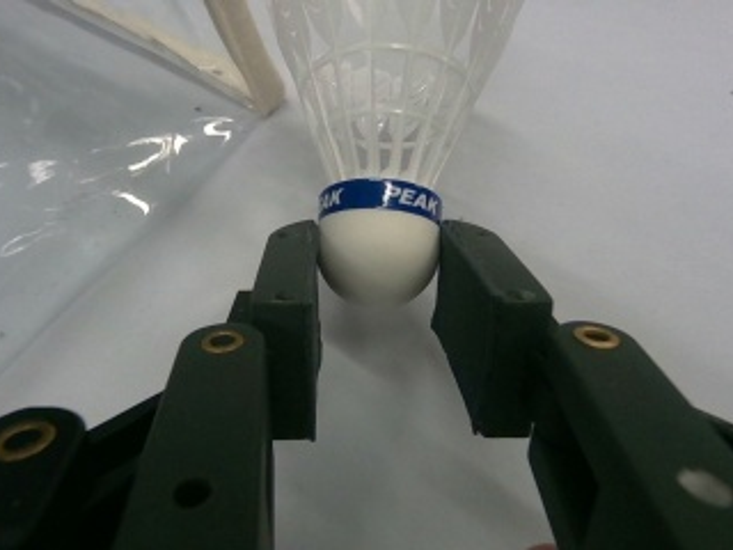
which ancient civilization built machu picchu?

the inca

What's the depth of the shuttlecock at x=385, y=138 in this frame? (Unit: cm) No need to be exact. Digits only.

10

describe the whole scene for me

a dark two-jawed gripper is closed around the rounded white base of a shuttlecock, which has a blue band with white lettering. it's over a pale, plain surface. off to the left there's some clear plastic and a tan strip-like piece near the top.

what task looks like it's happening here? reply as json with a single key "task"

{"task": "gripping a shuttlecock"}

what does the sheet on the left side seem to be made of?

clear, shiny plastic

